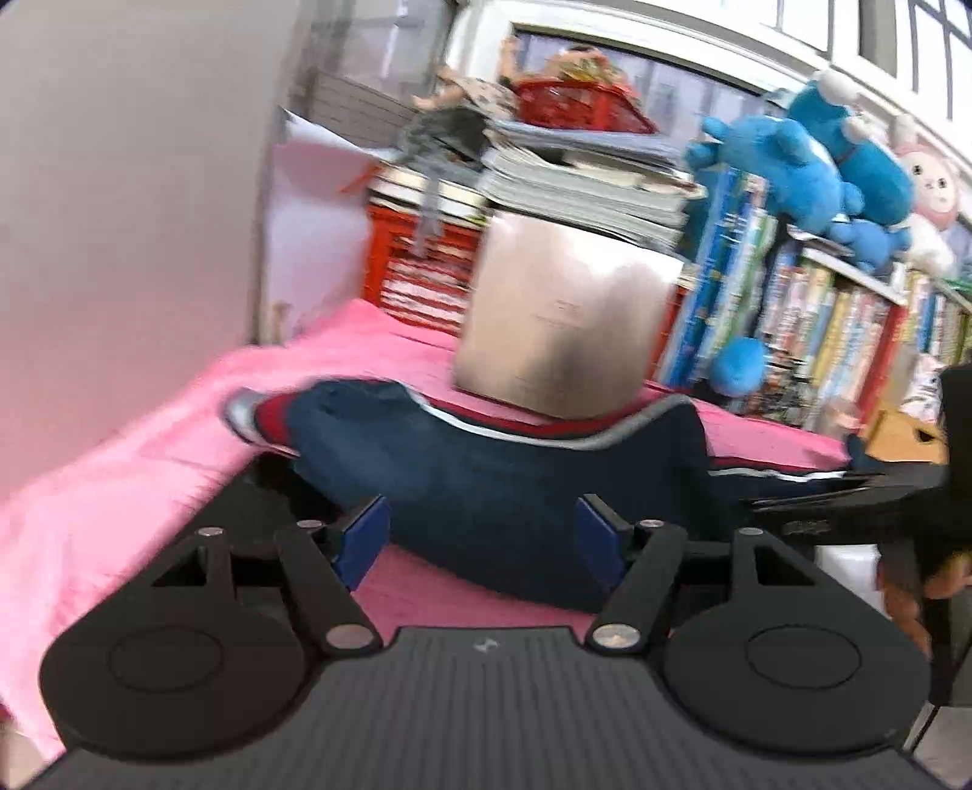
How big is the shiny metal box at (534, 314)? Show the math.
True size ≈ 15.6 cm
Opposite edges: (469, 295), (655, 350)
Size in pixels = √((655 - 469)² + (350 - 295)²) = 194 px
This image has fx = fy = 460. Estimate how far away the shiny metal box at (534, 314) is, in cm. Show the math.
Distance from the camera = focal length × true size / size in pixels = 460 × 15.6 / 194 = 37.0 cm
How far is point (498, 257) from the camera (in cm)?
35.7
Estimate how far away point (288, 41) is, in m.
0.249
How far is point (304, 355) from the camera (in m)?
0.378
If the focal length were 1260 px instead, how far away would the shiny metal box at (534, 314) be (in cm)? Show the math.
Distance from the camera = focal length × true size / size in pixels = 1260 × 15.6 / 194 = 101.3 cm
